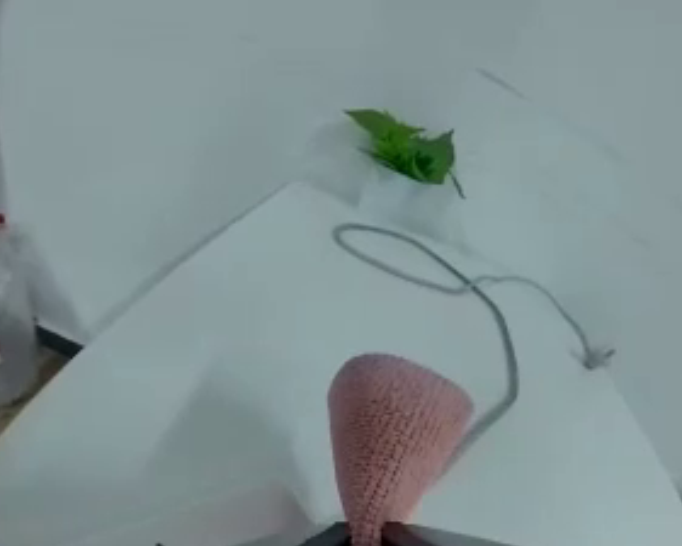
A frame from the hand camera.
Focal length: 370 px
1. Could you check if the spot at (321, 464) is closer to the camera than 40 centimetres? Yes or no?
Yes.
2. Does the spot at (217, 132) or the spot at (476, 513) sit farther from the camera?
The spot at (217, 132) is the farther one.
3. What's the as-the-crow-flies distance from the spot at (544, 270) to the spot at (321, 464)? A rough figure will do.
I'd say 67 centimetres.
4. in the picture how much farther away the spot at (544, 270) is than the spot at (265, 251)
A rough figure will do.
The spot at (544, 270) is 28 centimetres farther back.
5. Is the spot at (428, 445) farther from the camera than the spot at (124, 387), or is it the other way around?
The spot at (124, 387) is the more distant one.
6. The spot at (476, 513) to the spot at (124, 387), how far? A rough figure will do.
Estimated: 24 centimetres.
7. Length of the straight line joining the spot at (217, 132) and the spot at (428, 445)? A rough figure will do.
Close to 73 centimetres.
